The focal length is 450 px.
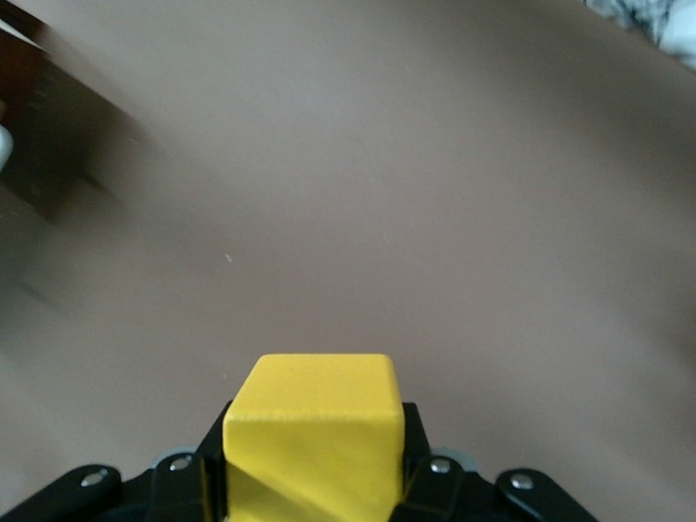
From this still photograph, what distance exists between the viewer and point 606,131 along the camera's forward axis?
473 millimetres

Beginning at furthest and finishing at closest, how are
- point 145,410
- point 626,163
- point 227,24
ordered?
point 145,410, point 227,24, point 626,163

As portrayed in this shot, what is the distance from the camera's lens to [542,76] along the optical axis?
1.575 feet

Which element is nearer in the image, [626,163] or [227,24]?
[626,163]

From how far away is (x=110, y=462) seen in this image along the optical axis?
0.59 m

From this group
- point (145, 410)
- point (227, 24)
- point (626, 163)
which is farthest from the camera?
point (145, 410)

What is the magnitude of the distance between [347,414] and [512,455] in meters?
0.47

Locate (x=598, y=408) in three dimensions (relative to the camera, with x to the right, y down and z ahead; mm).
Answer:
(280, 165, 488)

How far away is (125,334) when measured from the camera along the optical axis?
57.2cm

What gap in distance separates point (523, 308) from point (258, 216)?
32.5cm

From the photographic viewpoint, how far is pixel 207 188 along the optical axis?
544mm

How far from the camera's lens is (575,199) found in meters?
0.48

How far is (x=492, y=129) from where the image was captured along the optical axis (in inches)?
19.32

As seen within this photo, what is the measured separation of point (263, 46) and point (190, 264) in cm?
27.5

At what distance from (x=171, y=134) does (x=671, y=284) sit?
1.961 feet

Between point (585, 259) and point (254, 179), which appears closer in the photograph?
point (585, 259)

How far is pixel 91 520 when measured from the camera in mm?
102

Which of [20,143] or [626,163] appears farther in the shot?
[20,143]

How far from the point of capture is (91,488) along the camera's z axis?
105 mm

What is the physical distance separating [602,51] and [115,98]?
568 mm

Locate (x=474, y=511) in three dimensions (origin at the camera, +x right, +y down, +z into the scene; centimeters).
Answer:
(3.0, 5.9, 10.4)

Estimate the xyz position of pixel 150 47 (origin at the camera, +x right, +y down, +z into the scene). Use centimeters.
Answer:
(-24.2, -26.1, 54.6)

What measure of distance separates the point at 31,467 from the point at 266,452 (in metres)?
0.67
